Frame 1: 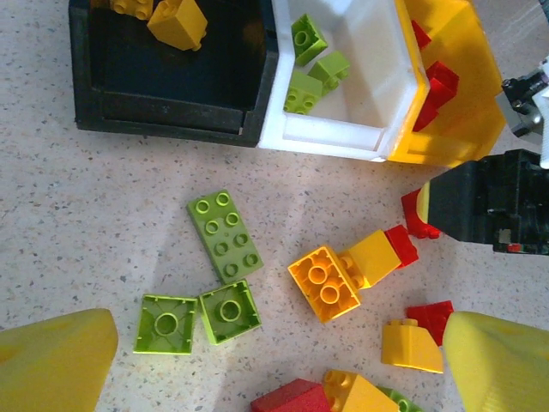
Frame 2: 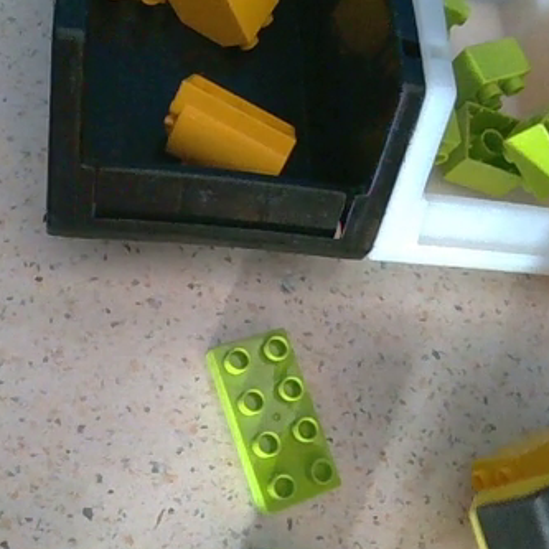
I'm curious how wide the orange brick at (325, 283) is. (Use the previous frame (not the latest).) 3.5 cm
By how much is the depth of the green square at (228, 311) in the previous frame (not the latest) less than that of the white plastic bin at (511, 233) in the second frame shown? 4.4 cm
